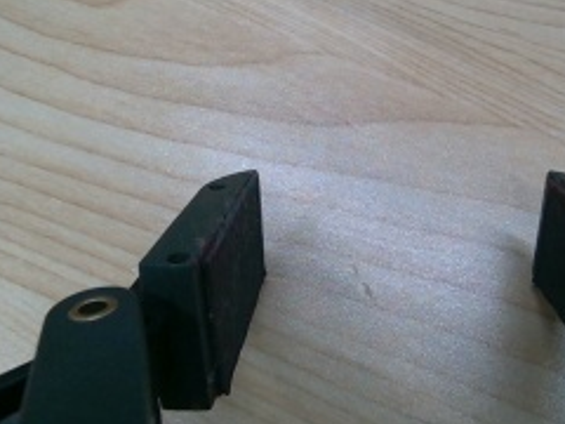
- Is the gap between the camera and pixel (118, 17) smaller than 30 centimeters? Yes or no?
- Yes.
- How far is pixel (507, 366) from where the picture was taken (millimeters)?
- 98 millimeters.
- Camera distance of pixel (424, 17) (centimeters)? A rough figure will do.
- 14 centimeters.
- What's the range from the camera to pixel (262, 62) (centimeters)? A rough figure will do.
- 14 centimeters.
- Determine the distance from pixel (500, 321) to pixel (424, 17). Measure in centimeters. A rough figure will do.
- 9 centimeters.
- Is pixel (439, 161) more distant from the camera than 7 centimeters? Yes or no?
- Yes.
